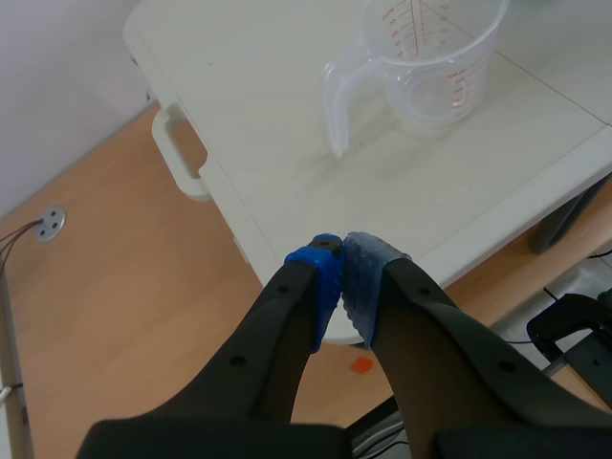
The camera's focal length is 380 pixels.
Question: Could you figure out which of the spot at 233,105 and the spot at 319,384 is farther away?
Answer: The spot at 319,384, it's more distant.

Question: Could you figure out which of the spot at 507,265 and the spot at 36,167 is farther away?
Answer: The spot at 36,167, it's more distant.

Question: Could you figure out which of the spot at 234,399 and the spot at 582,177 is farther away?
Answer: The spot at 582,177, it's more distant.

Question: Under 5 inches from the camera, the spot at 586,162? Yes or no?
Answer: No.

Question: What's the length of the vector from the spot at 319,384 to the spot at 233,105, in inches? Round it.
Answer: roughly 14 inches

